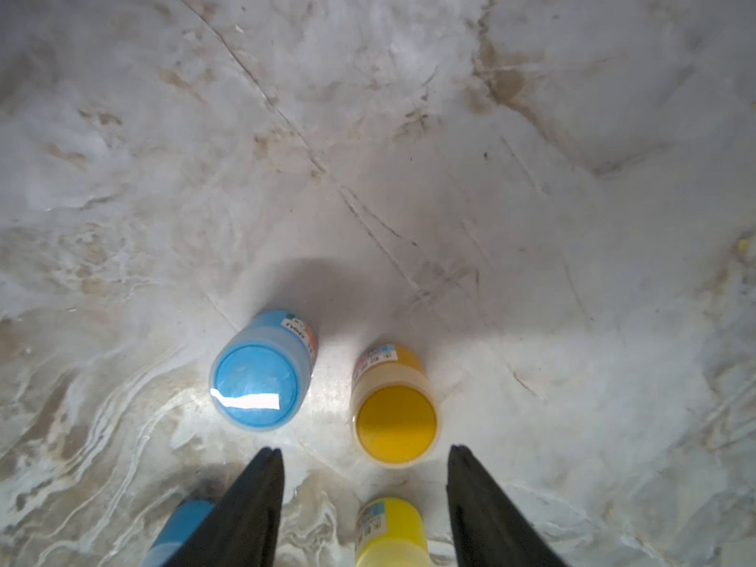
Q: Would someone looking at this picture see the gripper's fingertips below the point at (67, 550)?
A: no
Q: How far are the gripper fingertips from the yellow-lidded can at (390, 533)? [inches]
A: 2.7 inches
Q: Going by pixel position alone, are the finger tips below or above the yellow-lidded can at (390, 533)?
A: above
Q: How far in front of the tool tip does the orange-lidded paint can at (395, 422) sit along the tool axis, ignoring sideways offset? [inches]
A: 0.8 inches
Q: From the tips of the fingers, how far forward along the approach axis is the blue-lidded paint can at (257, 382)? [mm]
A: 21 millimeters
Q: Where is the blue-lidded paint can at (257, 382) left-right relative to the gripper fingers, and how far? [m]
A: left: 0.038 meters
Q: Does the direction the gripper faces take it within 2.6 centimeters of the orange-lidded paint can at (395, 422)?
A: yes
